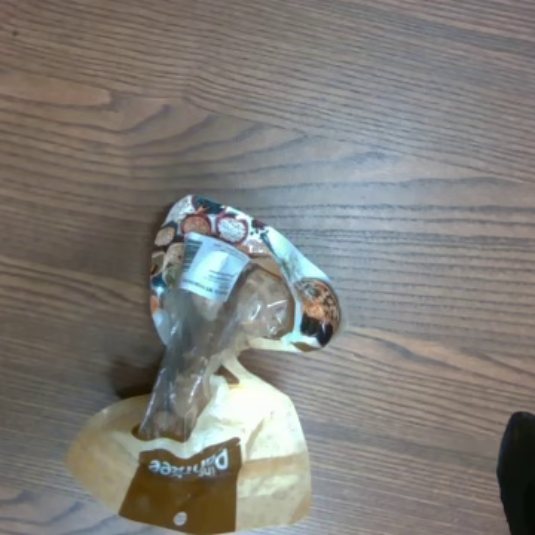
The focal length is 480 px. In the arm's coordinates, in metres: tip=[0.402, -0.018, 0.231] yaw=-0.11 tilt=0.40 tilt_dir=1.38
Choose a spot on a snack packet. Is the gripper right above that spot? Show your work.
Snack packet: at (190, 454)
Where the gripper would land: (225, 307)
Gap right in the picture ≈ -0.019 m
Gap up in the picture ≈ -0.089 m
Picture right, in the arm's axes = (cos(yaw), sin(yaw)) = (cos(-0.11), sin(-0.11)) = (0.994, -0.110)
Picture up, in the arm's axes = (-sin(yaw), cos(yaw)) = (0.110, 0.994)
Move = gap right × picture right + gap up × picture up = -0.019 × (0.994, -0.110) + (-0.089) × (0.110, 0.994) = (-0.029, -0.086) m
Goal = tip + move = (0.402, -0.018) + (-0.029, -0.086) = (0.373, -0.104) m
Length of the move = √((-0.029)² + (-0.086)²) = 0.091 m
Lined up (within 0.02 m)? 0.091 ≥ 0.02, so no
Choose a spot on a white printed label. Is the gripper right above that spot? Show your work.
White printed label: at (213, 265)
Where the gripper would land: (225, 307)
Gap right in the picture ≈ -0.007 m
Gap up in the picture ≈ 0.025 m
Picture right, in the arm's axes = (cos(yaw), sin(yaw)) = (cos(-0.11), sin(-0.11)) = (0.994, -0.110)
Picture up, in the arm's axes = (-sin(yaw), cos(yaw)) = (0.110, 0.994)
Move = gap right × picture right + gap up × picture up = -0.007 × (0.994, -0.110) + 0.025 × (0.110, 0.994) = (-0.004, 0.026) m
Goal = tip + move = (0.402, -0.018) + (-0.004, 0.026) = (0.398, 0.008) m
Length of the move = √((-0.004)² + 0.026²) = 0.026 m
Lined up (within 0.02 m)? 0.026 ≥ 0.02, so no
